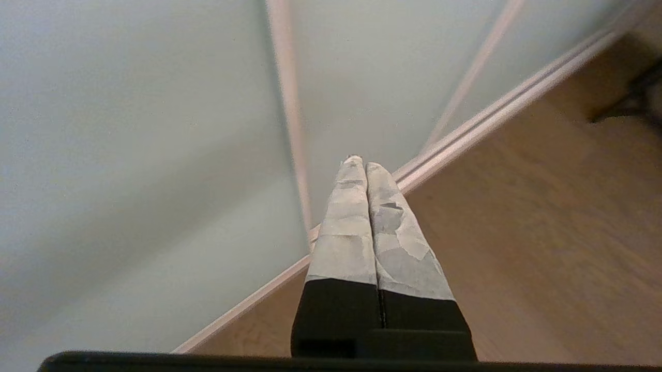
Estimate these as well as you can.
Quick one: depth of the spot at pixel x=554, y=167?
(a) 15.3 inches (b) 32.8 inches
b
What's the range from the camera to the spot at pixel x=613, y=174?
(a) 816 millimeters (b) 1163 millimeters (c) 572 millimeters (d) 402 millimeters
a
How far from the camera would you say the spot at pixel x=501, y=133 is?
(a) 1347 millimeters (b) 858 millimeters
b
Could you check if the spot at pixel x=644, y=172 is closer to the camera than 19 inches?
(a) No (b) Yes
a
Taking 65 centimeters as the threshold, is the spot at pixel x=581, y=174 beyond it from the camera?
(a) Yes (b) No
a
